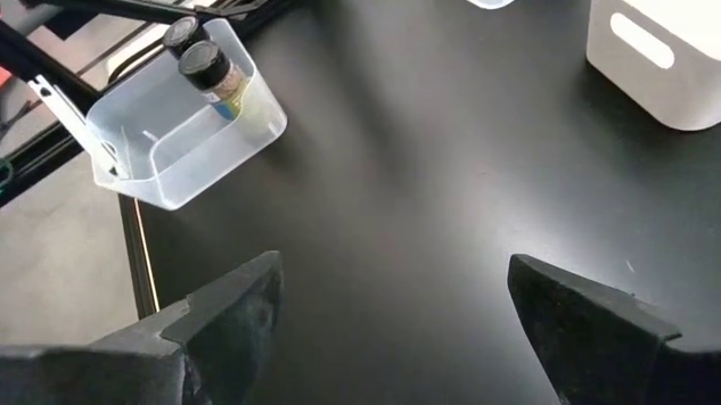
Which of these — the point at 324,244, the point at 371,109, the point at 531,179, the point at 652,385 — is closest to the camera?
the point at 652,385

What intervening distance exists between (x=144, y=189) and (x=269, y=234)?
0.471 ft

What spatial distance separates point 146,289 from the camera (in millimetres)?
395

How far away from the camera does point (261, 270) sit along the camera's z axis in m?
0.092

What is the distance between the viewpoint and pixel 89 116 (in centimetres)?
43.2

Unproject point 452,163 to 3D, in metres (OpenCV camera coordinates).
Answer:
(0.086, -0.036, 0.342)

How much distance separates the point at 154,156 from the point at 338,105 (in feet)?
0.856

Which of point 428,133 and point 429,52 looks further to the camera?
point 429,52

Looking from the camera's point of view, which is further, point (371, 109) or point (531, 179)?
point (371, 109)

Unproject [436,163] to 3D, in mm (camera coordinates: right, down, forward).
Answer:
(72, -37, 347)

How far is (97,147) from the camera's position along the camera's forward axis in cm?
41.3

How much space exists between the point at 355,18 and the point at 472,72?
189mm

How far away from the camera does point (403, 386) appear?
27.4 cm

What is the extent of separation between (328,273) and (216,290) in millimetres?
260

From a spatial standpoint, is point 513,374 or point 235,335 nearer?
point 235,335

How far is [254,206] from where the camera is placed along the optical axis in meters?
0.397

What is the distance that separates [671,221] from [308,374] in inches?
11.80

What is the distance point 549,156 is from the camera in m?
0.314

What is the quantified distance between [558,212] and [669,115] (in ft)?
0.351

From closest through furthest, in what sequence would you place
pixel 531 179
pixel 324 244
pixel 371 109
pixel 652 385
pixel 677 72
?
pixel 652 385, pixel 677 72, pixel 531 179, pixel 324 244, pixel 371 109

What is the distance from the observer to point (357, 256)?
332 mm

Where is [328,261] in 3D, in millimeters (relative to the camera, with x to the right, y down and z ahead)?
(-29, 54, 340)

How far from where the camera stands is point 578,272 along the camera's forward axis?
26.9 centimetres
